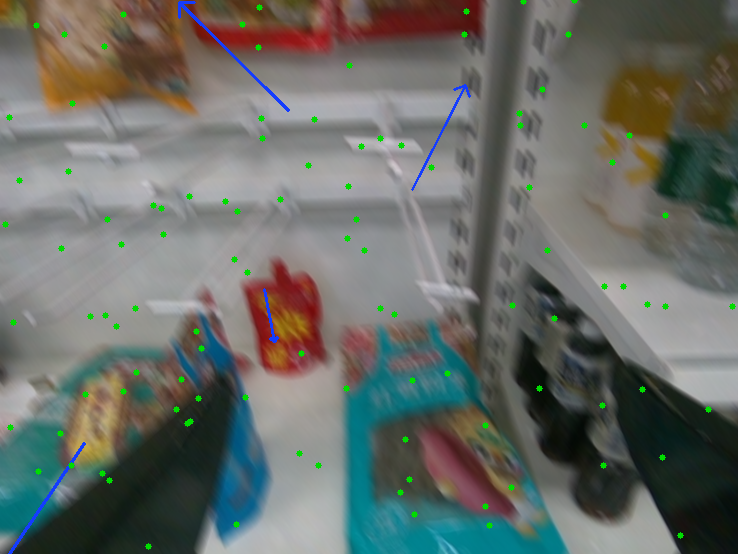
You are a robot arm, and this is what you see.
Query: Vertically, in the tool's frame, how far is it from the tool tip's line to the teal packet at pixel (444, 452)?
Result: down: 326 mm
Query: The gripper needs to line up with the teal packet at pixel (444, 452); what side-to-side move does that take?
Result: right: 62 mm
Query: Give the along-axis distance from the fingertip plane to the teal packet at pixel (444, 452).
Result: 257 mm
